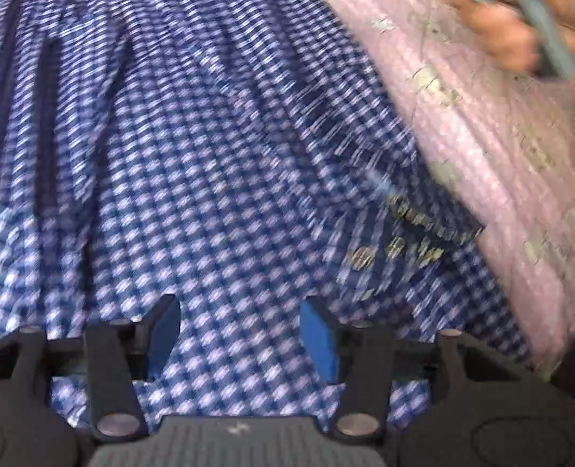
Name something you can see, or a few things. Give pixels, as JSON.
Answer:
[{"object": "pink quilted spread", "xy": [523, 149]}]

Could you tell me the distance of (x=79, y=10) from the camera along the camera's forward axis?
25.6 centimetres

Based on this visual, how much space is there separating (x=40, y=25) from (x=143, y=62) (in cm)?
10.8

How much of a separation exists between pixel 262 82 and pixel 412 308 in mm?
169

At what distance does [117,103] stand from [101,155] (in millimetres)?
40

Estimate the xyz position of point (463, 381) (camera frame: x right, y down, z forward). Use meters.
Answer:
(0.037, 0.030, 0.073)

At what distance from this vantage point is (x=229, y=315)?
0.19 meters

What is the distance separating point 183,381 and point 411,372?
0.380ft

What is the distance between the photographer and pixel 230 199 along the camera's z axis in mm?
212

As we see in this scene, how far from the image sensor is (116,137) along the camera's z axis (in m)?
0.22

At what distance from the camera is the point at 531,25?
0.18m

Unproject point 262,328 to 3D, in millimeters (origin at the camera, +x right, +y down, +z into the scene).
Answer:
(-11, 45, 187)

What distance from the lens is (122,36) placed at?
0.25m

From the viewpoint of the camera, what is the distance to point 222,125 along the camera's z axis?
232 millimetres

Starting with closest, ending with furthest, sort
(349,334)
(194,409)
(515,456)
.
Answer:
(515,456)
(349,334)
(194,409)

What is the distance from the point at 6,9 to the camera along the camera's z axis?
0.780 ft

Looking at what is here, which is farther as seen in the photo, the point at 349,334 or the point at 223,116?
the point at 223,116

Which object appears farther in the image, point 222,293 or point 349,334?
point 222,293
